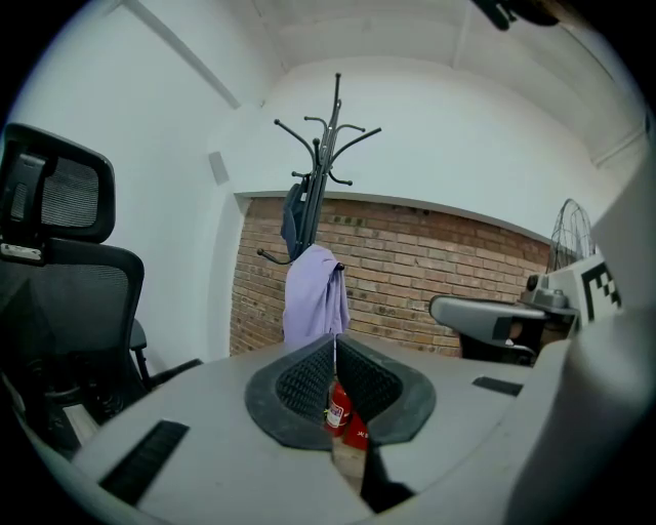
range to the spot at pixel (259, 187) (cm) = 87.2
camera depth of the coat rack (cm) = 45.5
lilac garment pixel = (316, 293)
